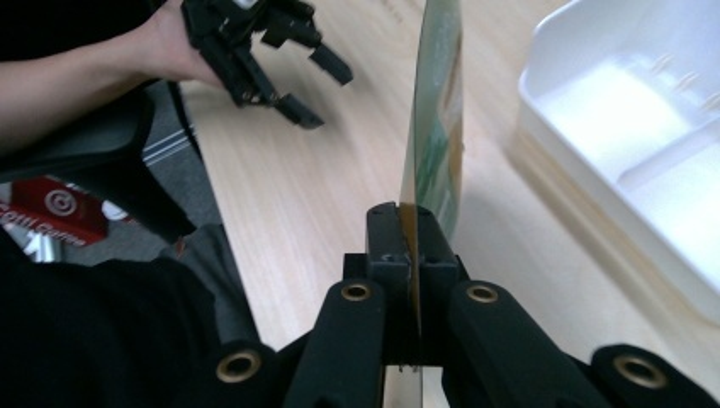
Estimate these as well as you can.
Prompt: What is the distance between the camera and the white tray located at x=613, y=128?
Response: 308 mm

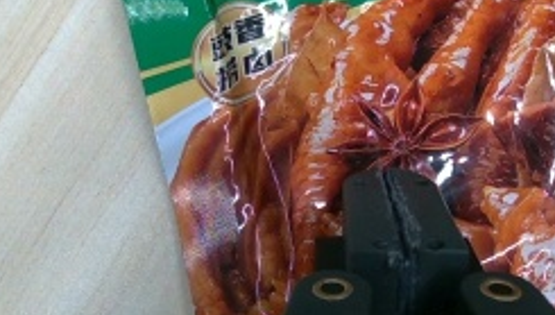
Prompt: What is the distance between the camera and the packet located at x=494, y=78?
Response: 110 mm

